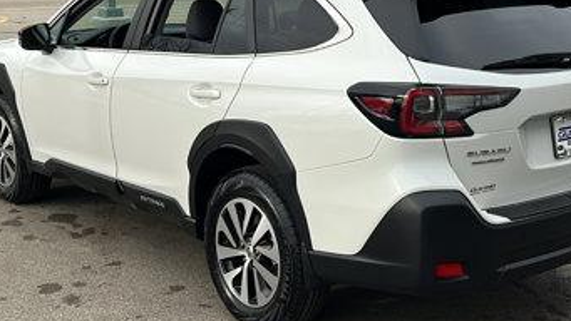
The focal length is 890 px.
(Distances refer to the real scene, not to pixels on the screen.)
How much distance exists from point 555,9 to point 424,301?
1533 mm

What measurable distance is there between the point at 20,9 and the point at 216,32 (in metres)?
22.1

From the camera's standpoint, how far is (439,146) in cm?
326

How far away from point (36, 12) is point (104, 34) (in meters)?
19.4

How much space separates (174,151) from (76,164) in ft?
3.58

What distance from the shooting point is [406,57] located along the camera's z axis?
11.0ft

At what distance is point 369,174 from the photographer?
131 inches

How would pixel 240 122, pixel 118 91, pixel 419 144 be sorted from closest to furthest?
pixel 419 144, pixel 240 122, pixel 118 91

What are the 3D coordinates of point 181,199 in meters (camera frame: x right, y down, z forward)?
(-0.50, 0.19, 4.35)

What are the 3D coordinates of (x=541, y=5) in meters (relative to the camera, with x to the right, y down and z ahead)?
(1.12, -0.68, 3.84)

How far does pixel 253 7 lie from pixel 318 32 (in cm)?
48

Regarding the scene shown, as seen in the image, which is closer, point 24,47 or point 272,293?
point 272,293

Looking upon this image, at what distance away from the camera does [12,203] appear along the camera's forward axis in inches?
243

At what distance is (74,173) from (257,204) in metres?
1.74

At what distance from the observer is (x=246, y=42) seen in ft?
13.1

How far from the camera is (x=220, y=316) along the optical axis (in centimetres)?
423

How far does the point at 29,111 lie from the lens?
5.60 metres

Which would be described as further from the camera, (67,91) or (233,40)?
(67,91)

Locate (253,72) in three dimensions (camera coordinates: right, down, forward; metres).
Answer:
(-0.14, -0.38, 3.86)

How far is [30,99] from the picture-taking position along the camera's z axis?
5.55 m

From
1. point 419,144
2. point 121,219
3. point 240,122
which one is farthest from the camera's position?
point 121,219

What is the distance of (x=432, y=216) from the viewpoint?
323 centimetres

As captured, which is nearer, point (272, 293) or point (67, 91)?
point (272, 293)
